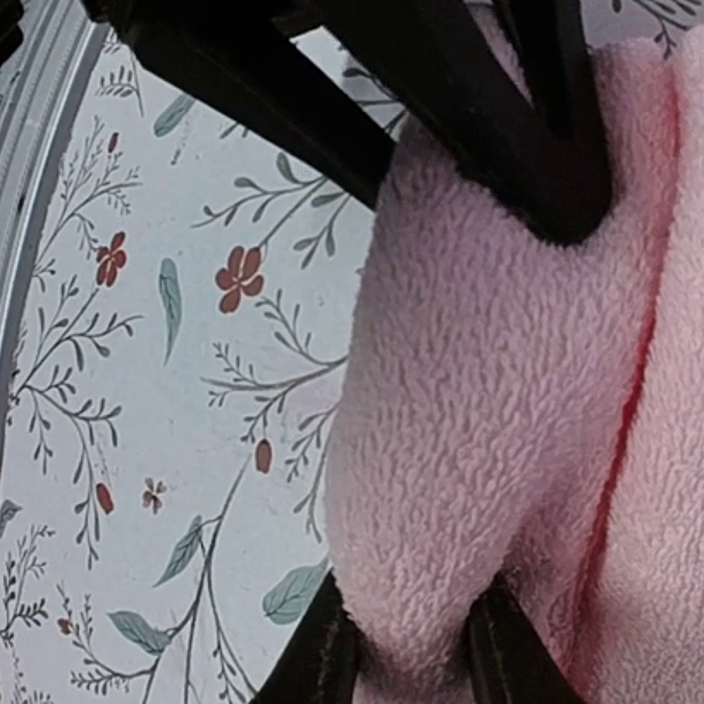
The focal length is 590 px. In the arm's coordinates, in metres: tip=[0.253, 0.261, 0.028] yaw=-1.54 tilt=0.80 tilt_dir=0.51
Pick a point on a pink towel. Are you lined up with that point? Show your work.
Pink towel: at (680, 420)
Spot straight below the gripper: (413, 588)
Offset right in the picture ≈ 0.045 m
Offset up in the picture ≈ 0.028 m
Picture right, in the arm's axes = (cos(yaw), sin(yaw)) = (cos(-1.54), sin(-1.54)) = (0.031, -1.000)
Picture up, in the arm's axes = (-sin(yaw), cos(yaw)) = (1.000, 0.031)
Move = offset right × picture right + offset up × picture up = 0.045 × (0.031, -1.000) + 0.028 × (1.000, 0.031) = (0.029, -0.044) m
New position = tip + move = (0.253, 0.261) + (0.029, -0.044) = (0.282, 0.217) m
Distance to move = √(0.029² + (-0.044)²) = 0.053 m
Lined up (within 0.02 m)? 0.053 ≥ 0.02, so no
